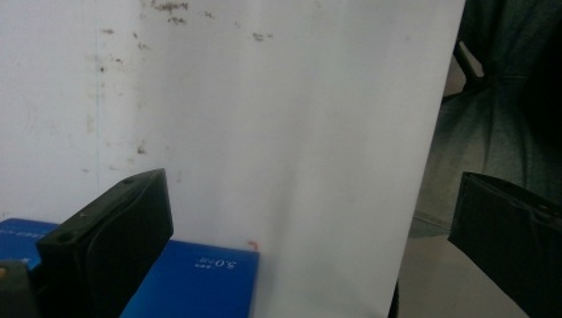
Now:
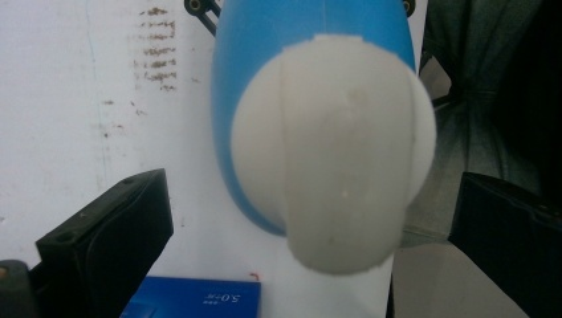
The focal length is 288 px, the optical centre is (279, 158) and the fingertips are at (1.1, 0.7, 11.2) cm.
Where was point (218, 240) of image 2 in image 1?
[216, 201]
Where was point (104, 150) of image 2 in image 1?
[98, 86]
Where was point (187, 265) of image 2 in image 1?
[180, 226]
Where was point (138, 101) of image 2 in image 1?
[142, 33]
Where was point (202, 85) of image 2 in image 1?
[215, 21]
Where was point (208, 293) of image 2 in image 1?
[201, 257]
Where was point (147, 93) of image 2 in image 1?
[153, 24]
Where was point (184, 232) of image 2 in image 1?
[180, 188]
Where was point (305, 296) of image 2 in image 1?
[306, 272]
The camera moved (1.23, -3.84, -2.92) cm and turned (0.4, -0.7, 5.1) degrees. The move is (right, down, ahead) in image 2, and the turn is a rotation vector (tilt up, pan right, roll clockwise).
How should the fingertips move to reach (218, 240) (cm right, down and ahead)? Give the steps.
Same point in image 1: (216, 201)
Lens distortion: small
With the camera's turn undone = (216, 201) rotated by (-0.4, 0.7, -5.1) degrees = (224, 208)
Shift in y = 208 - 240 = -32 px
Pixels from centre = 208 - 158 = 50 px
Depth = (focal length * move down - pixels from centre * move ahead) / shift = (288 * (-3.84) - 50 * (-2.92)) / (-32) = (-1105.92 - (-146)) / (-32) = -959.92 / (-32) = 30.0 cm
Right of the camera = (x - centre x) * depth / focal length = (218 - 279) * 30.0 / 288 = -6.4 cm
Down from the camera = (y - centre y) * depth / focal length = (240 - 158) * 30.0 / 288 = 8.5 cm
Offset = (right, down, depth) - fingertips = (-6.4, 8.5, 30.0) - (1.1, 0.7, 11.2) = (-7.5, 7.8, 18.8) cm
Is that point where the fingertips would close? no
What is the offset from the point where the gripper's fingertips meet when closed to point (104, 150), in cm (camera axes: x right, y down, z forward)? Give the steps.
Same point in image 1: (98, 86)
Lens distortion: small
With the camera's turn undone = (98, 86) rotated by (-0.4, 0.7, -5.1) degrees = (98, 105)
Shift in y = 105 - 150 = -45 px
Pixels from centre = 105 - 158 = -53 px
Depth = (focal length * move down - pixels from centre * move ahead) / shift = (288 * (-3.84) - (-53) * (-2.92)) / (-45) = (-1105.92 - 154.76) / (-45) = -1260.68 / (-45) = 28.0 cm
Right of the camera ≈ -17.3 cm
Down from the camera ≈ -0.8 cm
Offset = (right, down, depth) - fingertips = (-17.3, -0.8, 28.0) - (1.1, 0.7, 11.2) = (-18.4, -1.5, 16.8) cm
Is that point where the fingertips would close? no
